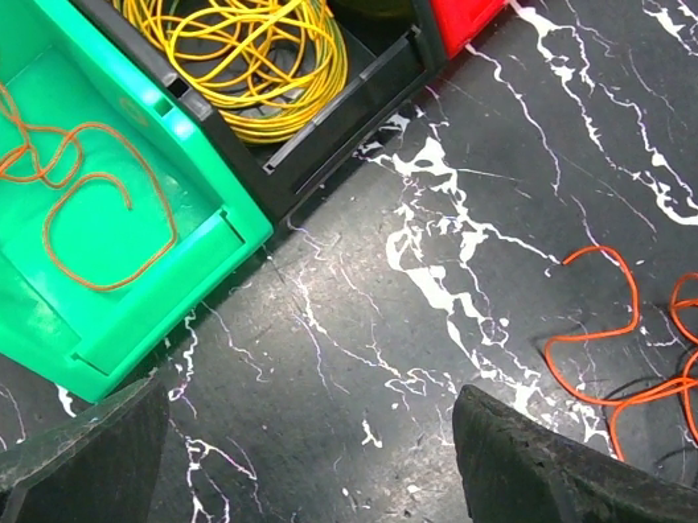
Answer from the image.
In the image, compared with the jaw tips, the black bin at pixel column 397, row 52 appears higher.
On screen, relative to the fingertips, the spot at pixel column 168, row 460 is lower.
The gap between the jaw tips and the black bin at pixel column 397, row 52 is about 0.190m.
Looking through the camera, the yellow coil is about 0.310m away.
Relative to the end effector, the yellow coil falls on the left.
